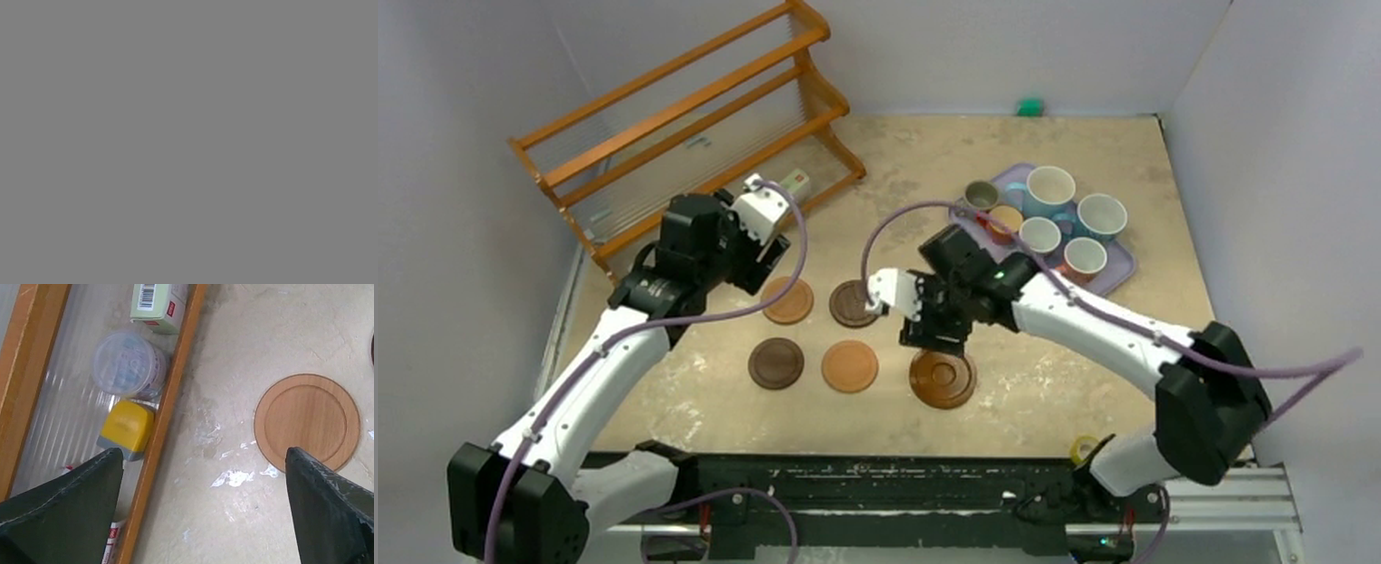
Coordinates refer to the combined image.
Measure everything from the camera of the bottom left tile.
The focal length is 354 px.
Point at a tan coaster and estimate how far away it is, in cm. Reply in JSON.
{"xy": [307, 422], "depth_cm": 30.4}
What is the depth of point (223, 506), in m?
0.324
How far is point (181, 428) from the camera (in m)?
0.347
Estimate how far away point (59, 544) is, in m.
0.089
